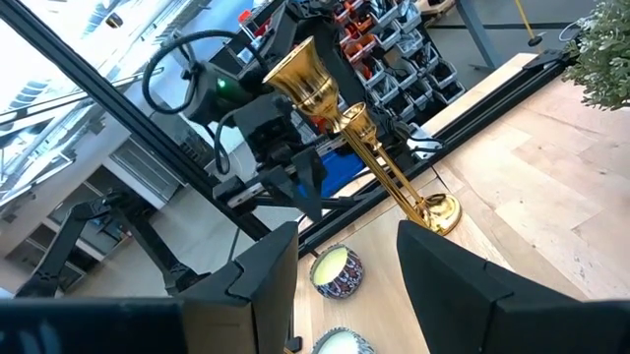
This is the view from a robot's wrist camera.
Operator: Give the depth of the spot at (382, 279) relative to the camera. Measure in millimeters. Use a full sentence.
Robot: The spot at (382, 279) has a depth from the camera of 347 millimeters.
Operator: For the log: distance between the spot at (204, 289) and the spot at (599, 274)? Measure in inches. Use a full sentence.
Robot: distance from the spot at (204, 289) to the spot at (599, 274) is roughly 17.5 inches
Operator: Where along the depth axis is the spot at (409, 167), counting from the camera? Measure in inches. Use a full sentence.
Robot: The depth of the spot at (409, 167) is 27.7 inches.
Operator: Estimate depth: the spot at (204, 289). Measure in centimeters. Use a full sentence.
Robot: The distance from the camera to the spot at (204, 289) is 6.0 centimeters.
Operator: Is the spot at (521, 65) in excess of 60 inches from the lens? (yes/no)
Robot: no
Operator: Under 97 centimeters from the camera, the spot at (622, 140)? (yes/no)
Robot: yes
